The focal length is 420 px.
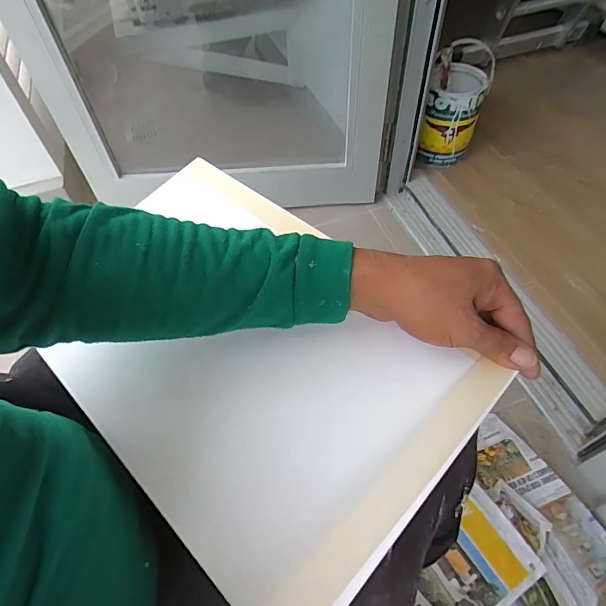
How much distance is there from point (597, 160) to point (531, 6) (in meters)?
0.496

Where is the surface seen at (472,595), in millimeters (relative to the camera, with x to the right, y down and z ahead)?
(241, 417, 598)

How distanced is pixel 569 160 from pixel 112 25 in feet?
4.342

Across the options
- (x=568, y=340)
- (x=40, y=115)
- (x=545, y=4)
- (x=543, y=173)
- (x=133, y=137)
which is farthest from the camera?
(x=133, y=137)

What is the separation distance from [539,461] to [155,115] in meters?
1.446

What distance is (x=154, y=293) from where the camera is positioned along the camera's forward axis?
0.284 m

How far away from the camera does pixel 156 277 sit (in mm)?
279

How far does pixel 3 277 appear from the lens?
0.247 m

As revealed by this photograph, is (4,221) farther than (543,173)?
No

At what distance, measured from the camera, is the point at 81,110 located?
92.7cm

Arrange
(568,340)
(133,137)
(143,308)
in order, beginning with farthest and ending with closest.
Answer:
(133,137), (568,340), (143,308)

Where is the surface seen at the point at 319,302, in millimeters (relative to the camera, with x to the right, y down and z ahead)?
(12, 0, 302)

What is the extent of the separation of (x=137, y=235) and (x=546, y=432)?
30.72 inches

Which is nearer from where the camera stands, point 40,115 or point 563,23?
point 40,115

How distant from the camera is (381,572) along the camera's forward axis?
27.6 centimetres

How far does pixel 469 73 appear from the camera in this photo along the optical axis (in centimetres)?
102.3

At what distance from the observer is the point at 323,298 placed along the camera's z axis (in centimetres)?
30.0

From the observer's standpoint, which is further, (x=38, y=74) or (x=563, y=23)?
(x=563, y=23)

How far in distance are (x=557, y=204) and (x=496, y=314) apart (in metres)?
0.887

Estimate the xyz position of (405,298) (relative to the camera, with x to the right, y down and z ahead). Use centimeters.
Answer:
(7.0, -0.3, 28.4)

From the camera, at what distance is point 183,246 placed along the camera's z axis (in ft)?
0.941

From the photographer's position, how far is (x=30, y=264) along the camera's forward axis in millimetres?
255

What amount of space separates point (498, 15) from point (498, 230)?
0.609 meters
